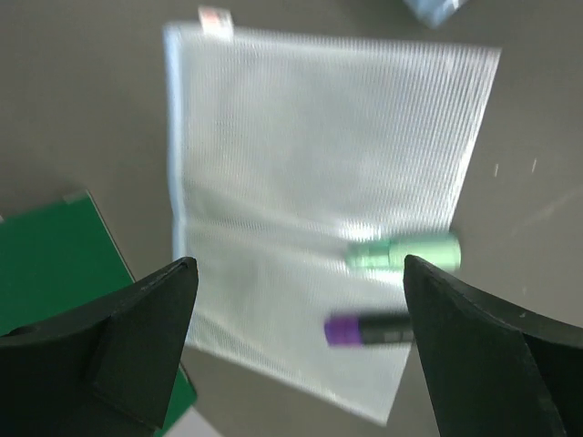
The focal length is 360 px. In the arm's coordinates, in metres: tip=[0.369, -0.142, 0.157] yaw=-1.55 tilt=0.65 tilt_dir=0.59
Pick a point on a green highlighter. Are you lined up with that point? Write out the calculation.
Green highlighter: pixel (440, 249)
Going straight down, the gripper lands at: (370, 188)
Gap right in the image ≈ 0.054 m
Gap up in the image ≈ -0.038 m
Image right, in the arm's axes = (cos(yaw), sin(yaw)) = (cos(-1.55), sin(-1.55)) = (0.021, -1.000)
Image up, in the arm's axes = (-sin(yaw), cos(yaw)) = (1.000, 0.021)
Move = gap right × image right + gap up × image up = 0.054 × (0.021, -1.000) + (-0.038) × (1.000, 0.021) = (-0.037, -0.055) m
Target = tip + move = (0.369, -0.142) + (-0.037, -0.055) = (0.332, -0.197) m
Distance to move = √((-0.037)² + (-0.055)²) = 0.066 m
Lined up (within 0.02 m)? 0.066 ≥ 0.02, so no
